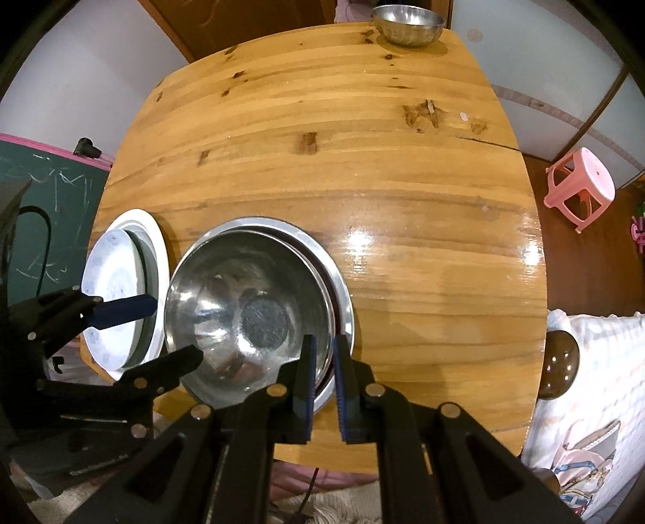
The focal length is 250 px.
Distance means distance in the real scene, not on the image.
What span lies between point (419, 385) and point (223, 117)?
38.3cm

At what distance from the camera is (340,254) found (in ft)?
0.668

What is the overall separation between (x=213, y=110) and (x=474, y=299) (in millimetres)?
399

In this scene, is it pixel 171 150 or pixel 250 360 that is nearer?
pixel 250 360

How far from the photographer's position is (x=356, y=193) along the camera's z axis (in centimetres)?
20.9

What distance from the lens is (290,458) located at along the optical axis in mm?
183

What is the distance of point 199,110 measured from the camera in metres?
0.282

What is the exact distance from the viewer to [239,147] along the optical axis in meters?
0.246

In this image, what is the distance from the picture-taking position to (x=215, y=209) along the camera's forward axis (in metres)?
0.238

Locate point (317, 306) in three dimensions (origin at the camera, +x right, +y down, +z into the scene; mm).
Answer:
(-4, 17, 144)

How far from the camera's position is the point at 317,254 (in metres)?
0.150

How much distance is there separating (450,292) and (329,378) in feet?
0.389

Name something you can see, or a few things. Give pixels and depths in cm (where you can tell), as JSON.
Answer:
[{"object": "pink stool", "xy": [580, 189]}, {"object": "wider steel basin", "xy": [338, 282], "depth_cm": 14.5}, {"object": "small steel bowl", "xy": [406, 24]}, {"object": "wooden chair", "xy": [558, 362]}, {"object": "green chalkboard", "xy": [68, 217]}, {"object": "round wooden table", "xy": [403, 201], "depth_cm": 20.0}]

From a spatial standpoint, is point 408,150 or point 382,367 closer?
point 382,367

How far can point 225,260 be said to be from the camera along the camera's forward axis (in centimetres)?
16.3

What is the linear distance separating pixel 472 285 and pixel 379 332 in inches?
3.45

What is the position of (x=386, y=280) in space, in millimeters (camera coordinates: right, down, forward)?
(51, 3, 193)

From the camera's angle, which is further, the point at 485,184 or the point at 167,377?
the point at 485,184
